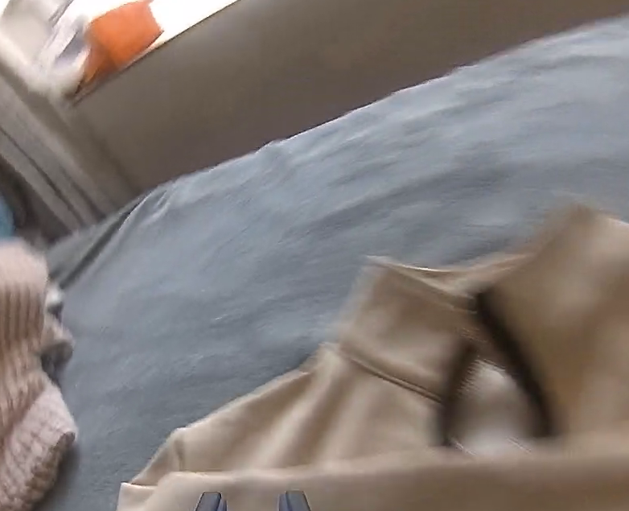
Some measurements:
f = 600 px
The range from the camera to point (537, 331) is 280mm.
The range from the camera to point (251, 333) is 452mm.
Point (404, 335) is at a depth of 326mm.
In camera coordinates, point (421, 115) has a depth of 611mm.
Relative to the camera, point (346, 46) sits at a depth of 1337mm.
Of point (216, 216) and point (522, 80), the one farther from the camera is point (216, 216).
